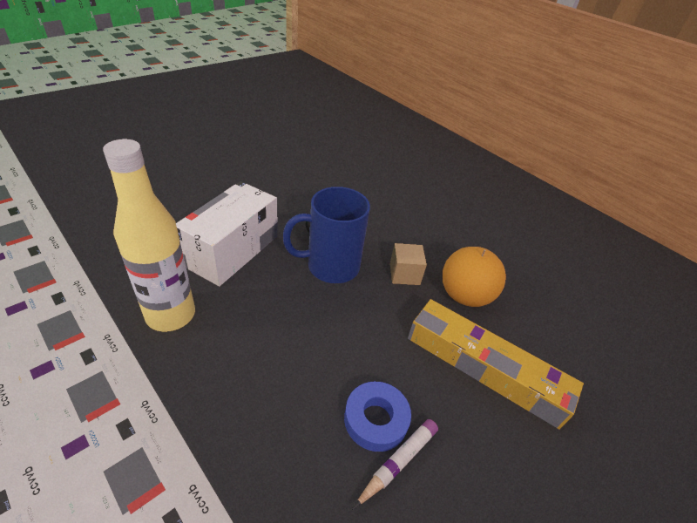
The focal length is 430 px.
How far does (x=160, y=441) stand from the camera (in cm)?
101.2

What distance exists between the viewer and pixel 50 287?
1.31 meters

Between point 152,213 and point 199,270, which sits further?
point 199,270

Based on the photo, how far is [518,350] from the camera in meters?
0.51

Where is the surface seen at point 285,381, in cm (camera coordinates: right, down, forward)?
(-7.2, 13.7, 48.7)

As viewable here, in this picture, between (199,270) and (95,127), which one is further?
(95,127)

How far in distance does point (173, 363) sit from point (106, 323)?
2.938 ft

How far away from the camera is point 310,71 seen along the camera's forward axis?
1.17 meters

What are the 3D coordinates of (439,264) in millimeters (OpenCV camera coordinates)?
(140, 5, 656)

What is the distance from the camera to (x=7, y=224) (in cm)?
148.3

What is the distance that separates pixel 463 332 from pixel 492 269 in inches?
3.74

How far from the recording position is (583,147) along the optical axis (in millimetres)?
786

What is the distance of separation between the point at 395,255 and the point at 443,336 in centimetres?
14.2

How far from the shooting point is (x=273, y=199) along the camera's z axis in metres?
0.61

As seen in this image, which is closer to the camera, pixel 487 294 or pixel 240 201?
pixel 487 294

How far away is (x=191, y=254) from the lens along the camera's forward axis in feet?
1.86

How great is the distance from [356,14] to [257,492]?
3.503 feet
